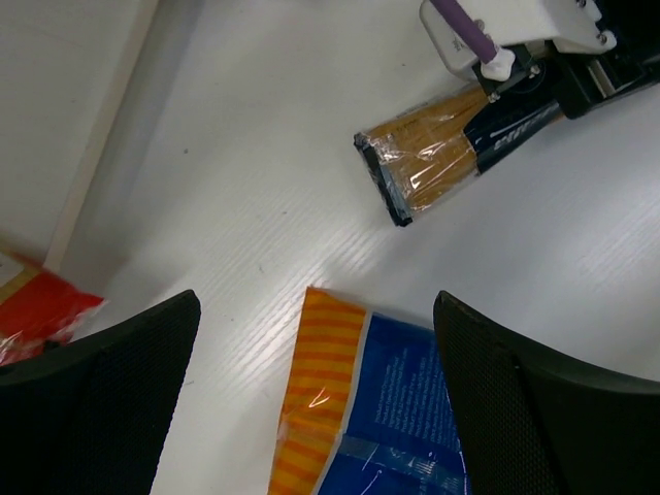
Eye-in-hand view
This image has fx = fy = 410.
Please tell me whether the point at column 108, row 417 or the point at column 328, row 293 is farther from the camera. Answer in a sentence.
Of the point at column 108, row 417 and the point at column 328, row 293, the one sitting further away is the point at column 328, row 293.
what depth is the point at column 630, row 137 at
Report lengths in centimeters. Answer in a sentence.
The point at column 630, row 137 lies at roughly 29.9 centimeters from the camera.
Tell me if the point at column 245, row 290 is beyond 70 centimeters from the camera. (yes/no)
no
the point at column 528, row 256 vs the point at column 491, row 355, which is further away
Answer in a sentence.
Looking at the point at column 528, row 256 and the point at column 491, row 355, the one further back is the point at column 528, row 256.
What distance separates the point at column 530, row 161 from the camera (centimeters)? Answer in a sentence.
Along the camera's viewing axis, the point at column 530, row 161 is 30.7 centimeters out.
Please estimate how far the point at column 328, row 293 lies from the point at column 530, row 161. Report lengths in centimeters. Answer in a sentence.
The actual distance between the point at column 328, row 293 and the point at column 530, row 161 is close to 18.6 centimeters.
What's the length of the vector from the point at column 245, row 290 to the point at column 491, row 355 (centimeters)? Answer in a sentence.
The distance from the point at column 245, row 290 to the point at column 491, row 355 is 26.5 centimeters.
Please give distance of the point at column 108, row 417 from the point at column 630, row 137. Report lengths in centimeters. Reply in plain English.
Straight-line distance, the point at column 108, row 417 to the point at column 630, row 137: 36.5 centimeters.
